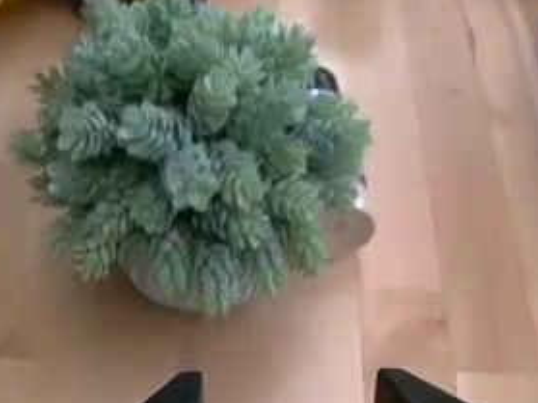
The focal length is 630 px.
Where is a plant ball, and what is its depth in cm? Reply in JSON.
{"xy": [195, 143], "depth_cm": 23.8}
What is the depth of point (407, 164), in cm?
39.4
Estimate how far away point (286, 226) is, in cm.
26.0
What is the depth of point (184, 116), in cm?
23.8
